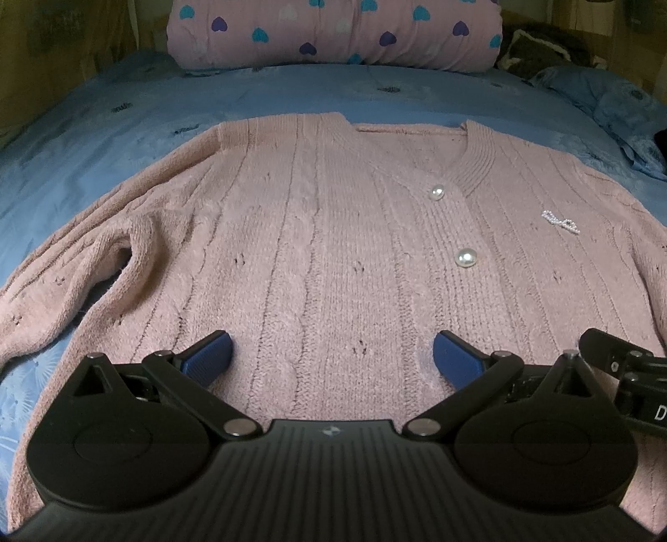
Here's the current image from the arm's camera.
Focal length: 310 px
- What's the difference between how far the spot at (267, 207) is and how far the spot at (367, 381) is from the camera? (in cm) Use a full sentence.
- The additional distance from the camera to the spot at (267, 207), beyond the spot at (367, 381), is 9.0 cm.
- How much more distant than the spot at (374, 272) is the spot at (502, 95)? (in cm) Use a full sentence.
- The additional distance from the camera to the spot at (502, 95), beyond the spot at (374, 272), is 37.3 cm.
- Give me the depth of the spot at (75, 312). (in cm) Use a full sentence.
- The z-distance from the camera to the spot at (75, 312) is 14.3 cm.
